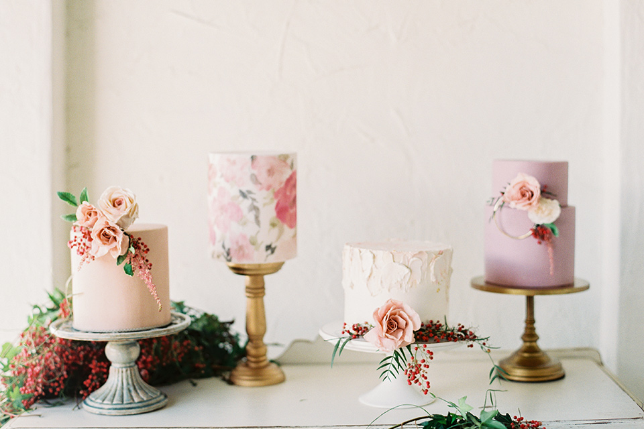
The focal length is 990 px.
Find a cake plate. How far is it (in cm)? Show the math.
Location: (385, 387)
Opposite edges: (320, 328), (428, 403)
Span in the image = √((428 - 320)² + (403 - 328)²) = 131 px
Physical span ≈ 20.8 cm
Distance = focal length · physical span / span in the image = 990 · 20.8 / 131 = 157.2 cm
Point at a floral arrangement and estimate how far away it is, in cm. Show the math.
Location: (408, 342)
Opposite edges: (342, 332), (502, 370)
Span in the image = √((502 - 342)² + (370 - 332)²) = 164 px
Physical span ≈ 24.6 cm
Distance = focal length · physical span / span in the image = 990 · 24.6 / 164 = 148.5 cm
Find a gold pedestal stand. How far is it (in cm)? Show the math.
Location: (256, 329)
Opposite edges: (255, 263), (256, 385)
Span in the image = √((256 - 255)² + (385 - 263)²) = 122 px
Physical span ≈ 20.8 cm
Distance = focal length · physical span / span in the image = 990 · 20.8 / 122 = 168.8 cm
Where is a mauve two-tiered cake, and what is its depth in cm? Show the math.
Location: (524, 216)
Opposite edges: (528, 161), (530, 285)
Span in the image = √((530 - 528)² + (285 - 161)²) = 124 px
Physical span ≈ 20.6 cm
Distance = focal length · physical span / span in the image = 990 · 20.6 / 124 = 164.5 cm
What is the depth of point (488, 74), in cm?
181.8
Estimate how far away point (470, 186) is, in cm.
183.4
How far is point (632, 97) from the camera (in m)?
1.746
